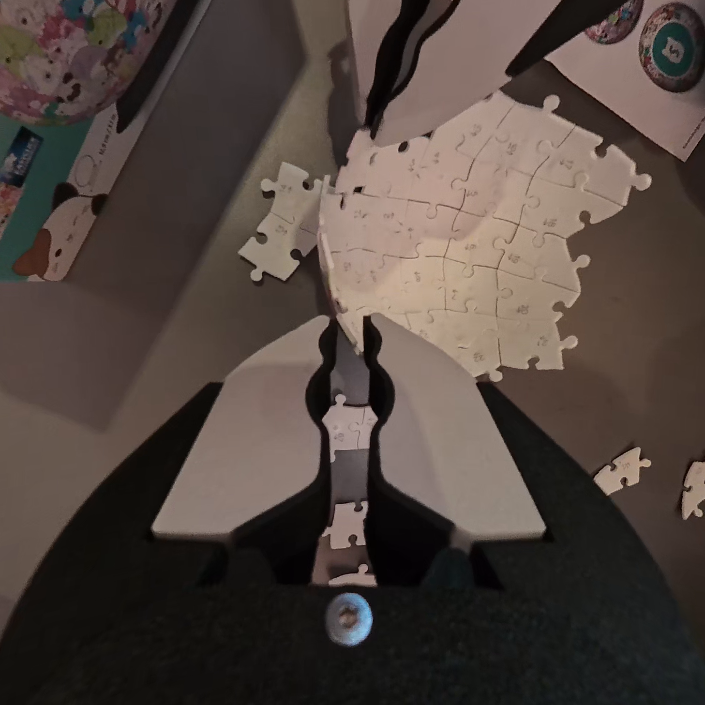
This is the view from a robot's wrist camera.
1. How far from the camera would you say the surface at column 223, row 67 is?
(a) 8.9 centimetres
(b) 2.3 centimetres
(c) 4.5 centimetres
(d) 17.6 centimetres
d
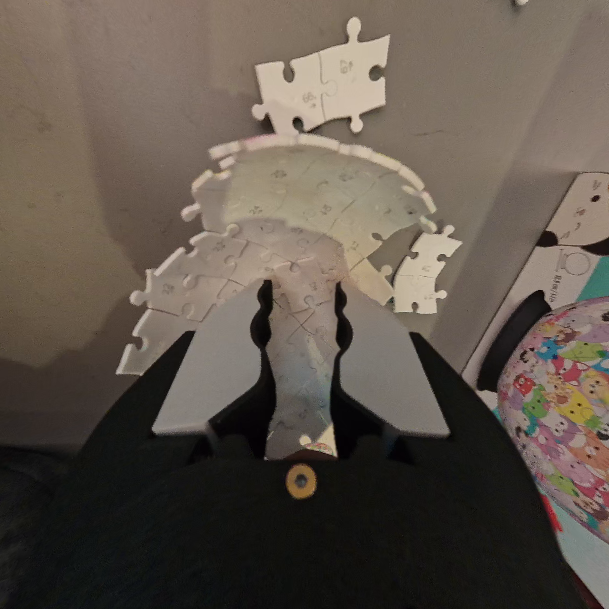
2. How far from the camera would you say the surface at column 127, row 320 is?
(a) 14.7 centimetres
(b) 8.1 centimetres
a
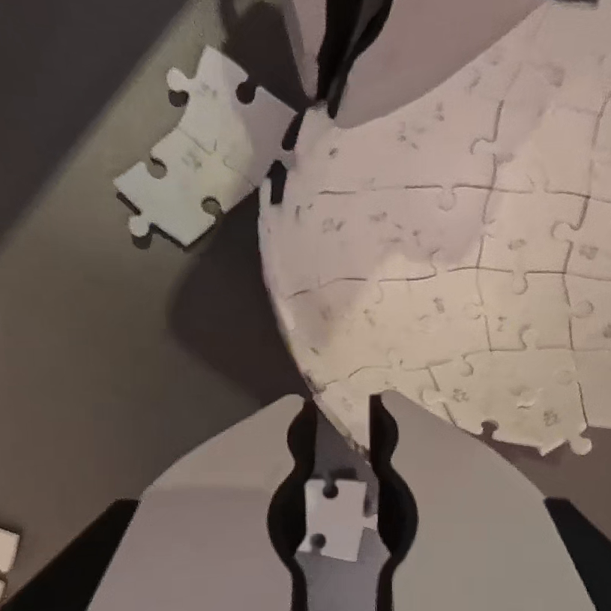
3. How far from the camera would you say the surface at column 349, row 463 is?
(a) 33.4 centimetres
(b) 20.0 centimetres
b
